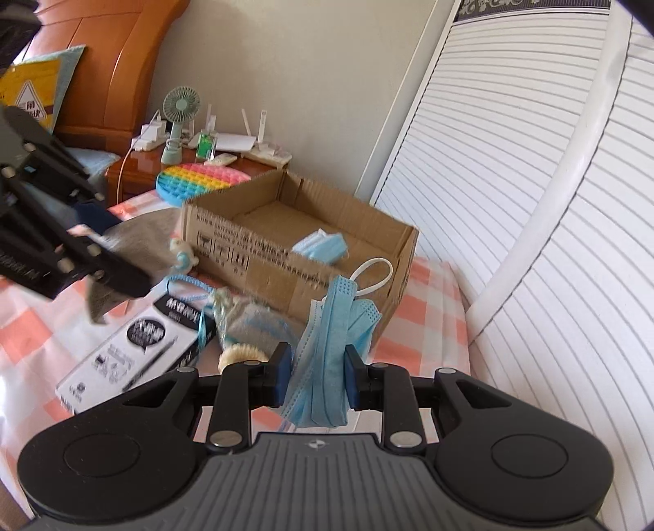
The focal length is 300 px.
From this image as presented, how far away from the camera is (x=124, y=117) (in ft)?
2.224

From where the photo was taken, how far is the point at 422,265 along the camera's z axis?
0.532 m

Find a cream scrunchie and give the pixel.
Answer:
(241, 355)

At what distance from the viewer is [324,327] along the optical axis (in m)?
0.150

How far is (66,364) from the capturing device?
7.57 inches

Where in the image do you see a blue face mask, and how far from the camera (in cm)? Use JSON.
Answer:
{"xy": [331, 339], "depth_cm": 14.4}

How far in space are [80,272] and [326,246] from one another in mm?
295

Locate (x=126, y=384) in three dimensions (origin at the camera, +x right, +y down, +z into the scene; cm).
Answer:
(-14.3, 7.9, 18.7)

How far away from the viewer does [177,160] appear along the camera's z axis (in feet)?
2.340

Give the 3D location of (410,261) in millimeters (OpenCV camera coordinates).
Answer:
(116, -23, 363)

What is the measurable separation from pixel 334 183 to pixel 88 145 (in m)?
0.902

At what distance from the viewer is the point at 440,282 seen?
0.512 metres

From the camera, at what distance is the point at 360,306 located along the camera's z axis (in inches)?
6.53

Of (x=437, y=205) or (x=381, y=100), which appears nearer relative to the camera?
(x=437, y=205)

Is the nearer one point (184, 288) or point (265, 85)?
point (184, 288)

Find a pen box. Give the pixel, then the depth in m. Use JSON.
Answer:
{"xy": [135, 351], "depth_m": 0.213}

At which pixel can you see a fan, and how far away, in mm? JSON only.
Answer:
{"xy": [180, 119], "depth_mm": 656}

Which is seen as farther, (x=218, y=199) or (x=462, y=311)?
(x=462, y=311)

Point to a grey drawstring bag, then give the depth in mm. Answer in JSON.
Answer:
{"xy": [254, 323], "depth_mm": 274}

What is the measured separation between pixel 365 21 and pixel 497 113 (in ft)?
2.020

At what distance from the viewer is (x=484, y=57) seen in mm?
515

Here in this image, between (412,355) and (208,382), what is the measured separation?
297 mm
